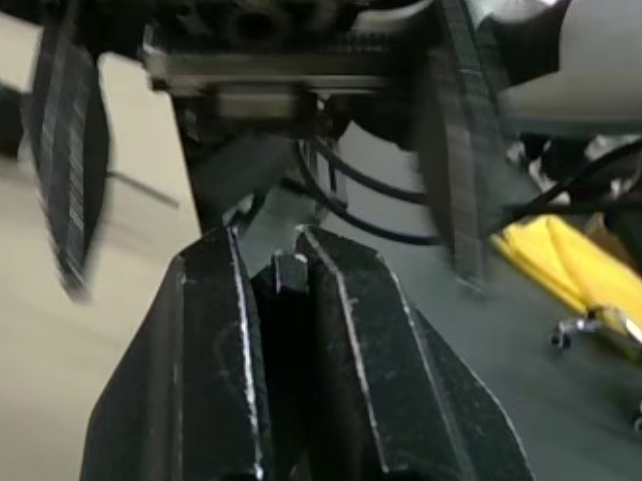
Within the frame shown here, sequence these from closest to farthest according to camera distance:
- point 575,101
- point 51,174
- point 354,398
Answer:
point 354,398 → point 51,174 → point 575,101

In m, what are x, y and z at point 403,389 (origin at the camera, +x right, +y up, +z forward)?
(0.007, -0.012, 0.066)

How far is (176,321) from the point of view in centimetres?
7.0

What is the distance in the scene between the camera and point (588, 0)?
1.057 ft

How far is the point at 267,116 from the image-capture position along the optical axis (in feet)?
0.57

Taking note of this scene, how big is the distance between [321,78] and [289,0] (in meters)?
0.02

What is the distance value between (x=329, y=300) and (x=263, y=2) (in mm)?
96

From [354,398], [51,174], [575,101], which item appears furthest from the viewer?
[575,101]

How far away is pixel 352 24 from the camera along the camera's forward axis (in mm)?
168

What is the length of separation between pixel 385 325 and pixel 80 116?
0.09m

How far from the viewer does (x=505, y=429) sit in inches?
2.66

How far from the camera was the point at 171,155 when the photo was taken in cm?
54.0

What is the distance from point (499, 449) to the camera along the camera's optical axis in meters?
0.07

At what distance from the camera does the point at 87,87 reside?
150mm

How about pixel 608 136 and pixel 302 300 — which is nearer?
pixel 302 300

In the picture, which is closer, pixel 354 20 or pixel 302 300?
pixel 302 300

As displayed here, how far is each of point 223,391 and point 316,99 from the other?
120 millimetres

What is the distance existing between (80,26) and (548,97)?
0.23m

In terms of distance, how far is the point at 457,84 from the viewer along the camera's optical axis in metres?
0.15

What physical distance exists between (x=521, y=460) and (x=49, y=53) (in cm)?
12.8

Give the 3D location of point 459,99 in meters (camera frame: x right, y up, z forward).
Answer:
(0.025, 0.026, 0.146)

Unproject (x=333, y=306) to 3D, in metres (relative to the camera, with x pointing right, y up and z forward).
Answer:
(0.001, -0.006, 0.075)

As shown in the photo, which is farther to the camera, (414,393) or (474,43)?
(474,43)
